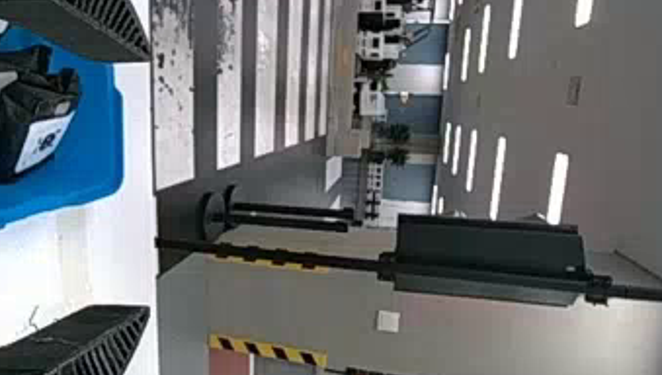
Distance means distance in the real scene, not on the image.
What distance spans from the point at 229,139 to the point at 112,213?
2.40 m

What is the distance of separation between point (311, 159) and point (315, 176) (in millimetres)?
382

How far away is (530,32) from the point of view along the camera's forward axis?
17.987 feet

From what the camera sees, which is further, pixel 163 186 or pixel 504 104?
pixel 504 104

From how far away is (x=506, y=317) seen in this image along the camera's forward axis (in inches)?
95.95

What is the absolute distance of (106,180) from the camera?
472mm

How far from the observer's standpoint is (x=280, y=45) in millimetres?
3889

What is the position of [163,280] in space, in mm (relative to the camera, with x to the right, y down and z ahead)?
(-884, 488, 2169)

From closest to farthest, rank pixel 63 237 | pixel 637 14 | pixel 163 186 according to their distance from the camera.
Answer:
pixel 63 237 < pixel 163 186 < pixel 637 14

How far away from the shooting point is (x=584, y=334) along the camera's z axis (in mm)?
2380

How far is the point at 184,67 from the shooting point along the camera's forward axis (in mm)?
2209

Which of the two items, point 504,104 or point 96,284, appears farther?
point 504,104

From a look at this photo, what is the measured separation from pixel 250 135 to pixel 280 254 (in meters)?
1.71

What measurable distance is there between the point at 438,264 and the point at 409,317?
0.94 meters

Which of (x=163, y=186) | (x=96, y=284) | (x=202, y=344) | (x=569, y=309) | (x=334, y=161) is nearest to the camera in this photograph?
(x=96, y=284)

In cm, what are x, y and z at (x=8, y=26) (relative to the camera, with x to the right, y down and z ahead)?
(-29.7, -14.9, 36.7)

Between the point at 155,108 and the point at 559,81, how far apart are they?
400.7 centimetres

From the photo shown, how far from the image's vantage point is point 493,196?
255.19 inches

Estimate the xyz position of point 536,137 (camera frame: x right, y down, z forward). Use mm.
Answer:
(2337, -572, 4963)

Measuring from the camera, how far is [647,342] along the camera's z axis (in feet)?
7.66

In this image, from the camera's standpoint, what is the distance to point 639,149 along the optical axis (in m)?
2.89

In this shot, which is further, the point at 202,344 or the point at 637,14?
the point at 637,14

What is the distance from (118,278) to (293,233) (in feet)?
7.70
